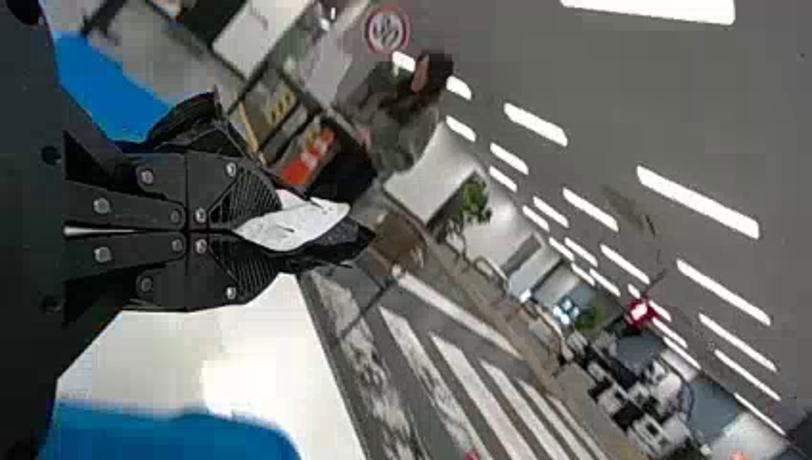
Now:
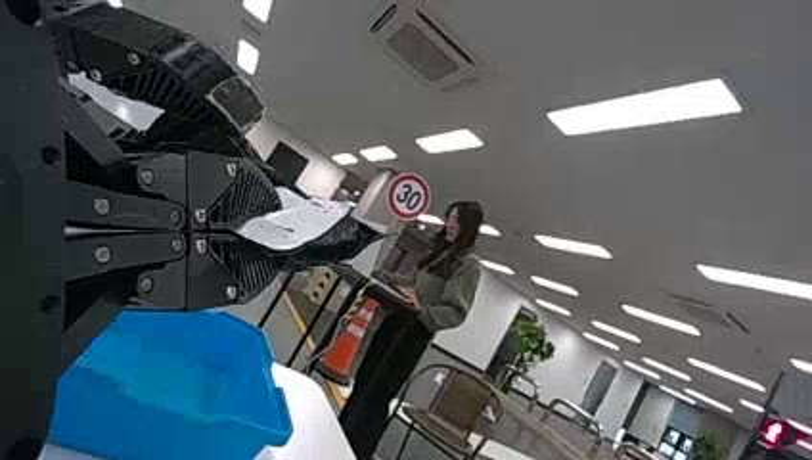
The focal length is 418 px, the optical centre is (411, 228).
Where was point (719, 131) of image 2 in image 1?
[707, 40]
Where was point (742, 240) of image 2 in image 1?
[683, 154]
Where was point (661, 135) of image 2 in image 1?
[654, 30]
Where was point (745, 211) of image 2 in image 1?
[697, 128]
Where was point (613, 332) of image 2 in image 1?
[548, 212]
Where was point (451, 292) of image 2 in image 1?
[404, 139]
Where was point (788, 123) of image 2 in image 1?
[768, 48]
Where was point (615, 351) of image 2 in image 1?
[545, 230]
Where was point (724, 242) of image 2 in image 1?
[668, 152]
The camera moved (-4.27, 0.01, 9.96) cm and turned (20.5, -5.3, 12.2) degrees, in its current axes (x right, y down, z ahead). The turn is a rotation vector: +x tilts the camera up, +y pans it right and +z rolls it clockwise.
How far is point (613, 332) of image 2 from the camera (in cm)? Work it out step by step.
In image 1: (548, 212)
Lens distortion: small
Corrected for the turn = (548, 212) rotated by (-20.5, 5.3, -12.2) degrees = (608, 331)
Parallax in x = 608 - 613 = -5 px, too small to triangulate
Depth by eye ~ 579.5 cm
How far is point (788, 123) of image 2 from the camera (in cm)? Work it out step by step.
In image 1: (768, 48)
Lens distortion: small
Corrected for the turn = (768, 48) rotated by (-20.5, 5.3, -12.2) degrees = (763, 129)
Parallax in x = 763 - 788 = -25 px
Pixels from centre = 763 - 411 = 352 px
Depth = (focal length * move right - pixels from centre * move ahead) / parallax = (418 * (-4.27) - 352 * 9.96) / (-25) = (-1784.86 - 3505.92) / (-25) = -5290.78 / (-25) = 211.6 cm
